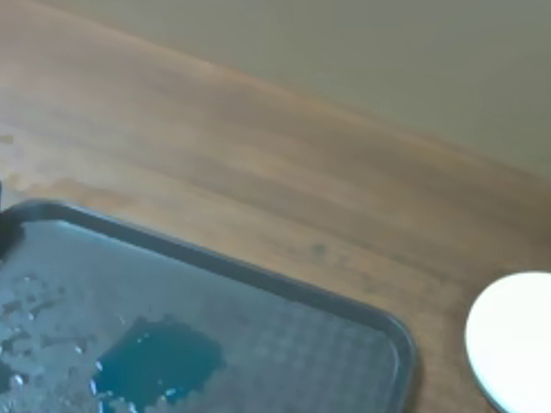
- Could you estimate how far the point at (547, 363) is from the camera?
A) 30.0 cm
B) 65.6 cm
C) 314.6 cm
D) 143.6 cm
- B
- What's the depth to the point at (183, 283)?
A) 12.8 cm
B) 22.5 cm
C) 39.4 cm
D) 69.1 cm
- D
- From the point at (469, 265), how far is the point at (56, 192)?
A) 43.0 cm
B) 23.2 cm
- A
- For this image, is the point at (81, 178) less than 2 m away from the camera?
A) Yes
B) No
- A
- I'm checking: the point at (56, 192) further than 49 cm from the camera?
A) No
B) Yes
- B
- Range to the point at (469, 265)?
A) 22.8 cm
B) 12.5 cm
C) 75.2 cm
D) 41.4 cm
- C
